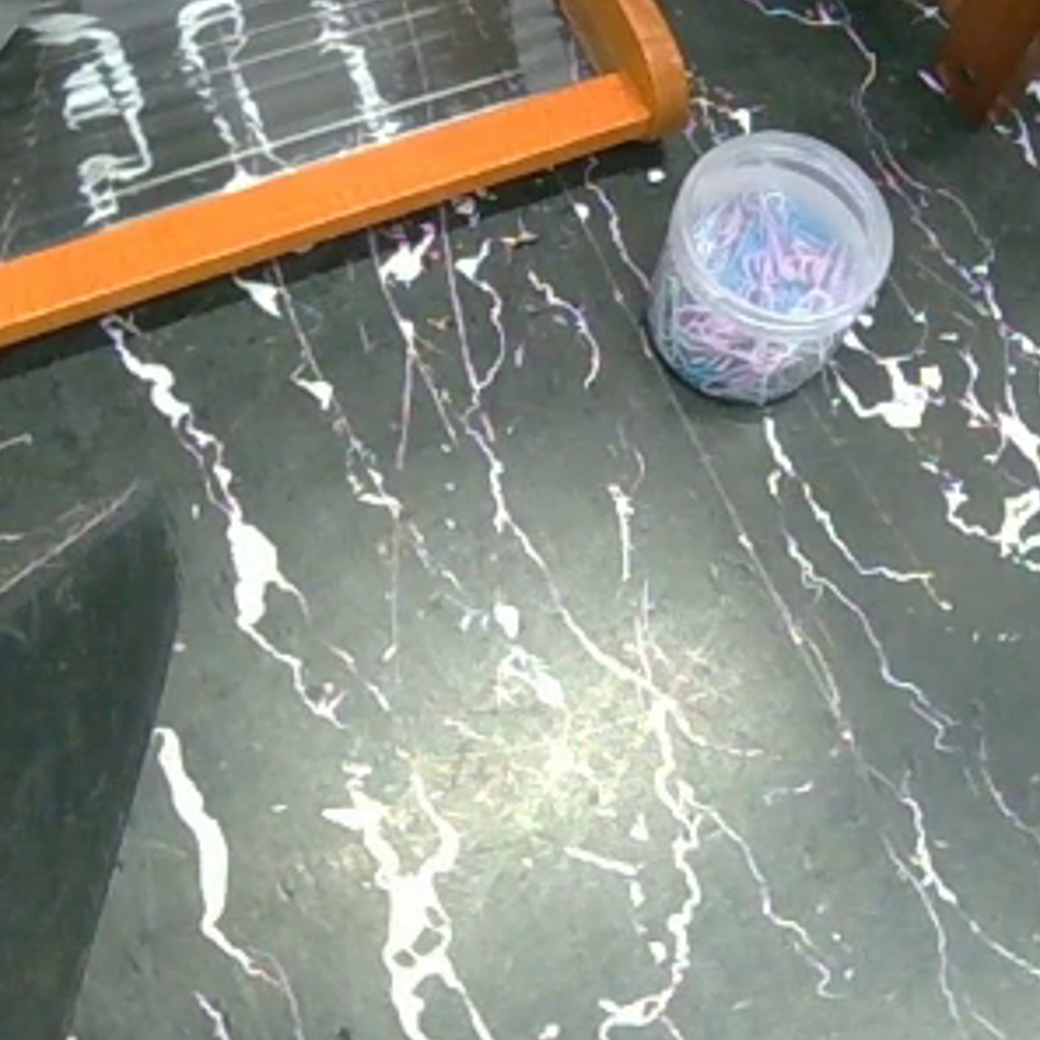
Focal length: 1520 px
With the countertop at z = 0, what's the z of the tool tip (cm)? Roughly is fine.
26 cm
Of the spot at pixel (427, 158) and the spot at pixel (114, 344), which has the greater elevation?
the spot at pixel (427, 158)
